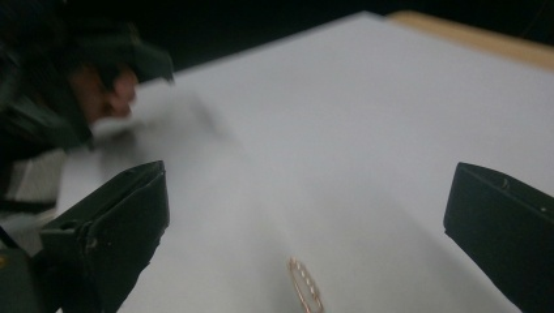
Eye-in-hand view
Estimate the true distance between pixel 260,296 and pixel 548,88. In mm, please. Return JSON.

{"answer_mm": 344}

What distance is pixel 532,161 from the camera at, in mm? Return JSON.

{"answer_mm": 222}

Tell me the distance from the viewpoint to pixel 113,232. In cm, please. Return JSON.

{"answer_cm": 6.1}

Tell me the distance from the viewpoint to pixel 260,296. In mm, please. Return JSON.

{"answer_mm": 175}

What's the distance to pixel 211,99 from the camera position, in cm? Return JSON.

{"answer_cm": 36.5}

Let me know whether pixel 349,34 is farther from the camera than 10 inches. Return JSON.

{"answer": true}

